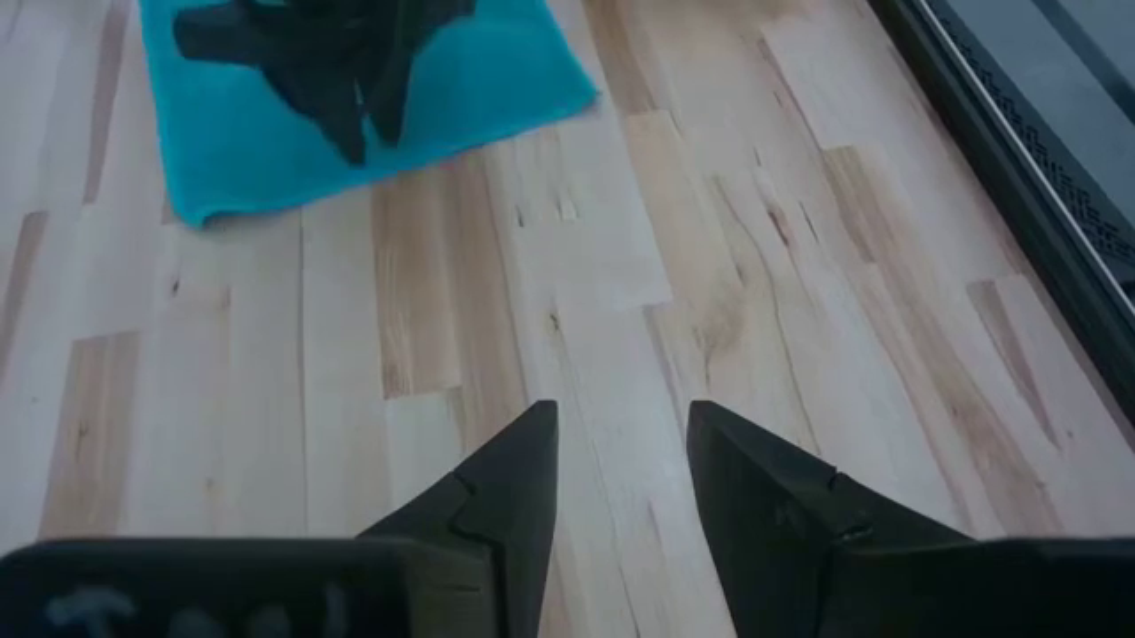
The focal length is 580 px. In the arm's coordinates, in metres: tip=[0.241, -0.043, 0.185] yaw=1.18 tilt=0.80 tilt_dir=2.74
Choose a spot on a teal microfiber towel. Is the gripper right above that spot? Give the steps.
Teal microfiber towel: at (499, 78)
Spot straight below the gripper: (584, 530)
Offset right in the image: about -0.060 m
Offset up in the image: about 0.309 m
Image right, in the arm's axes = (cos(yaw), sin(yaw)) = (cos(1.18), sin(1.18)) = (0.381, 0.925)
Image up, in the arm's axes = (-sin(yaw), cos(yaw)) = (-0.925, 0.381)
Move = offset right * image right + offset up * image up = -0.060 * (0.381, 0.925) + 0.309 * (-0.925, 0.381) = (-0.309, 0.062) m
New position = tip + move = (0.241, -0.043) + (-0.309, 0.062) = (-0.068, 0.019) m
Distance to move = sqrt((-0.309)^2 + 0.062^2) = 0.315 m
Lined up (within 0.02 m)? 0.315 >= 0.02, so no
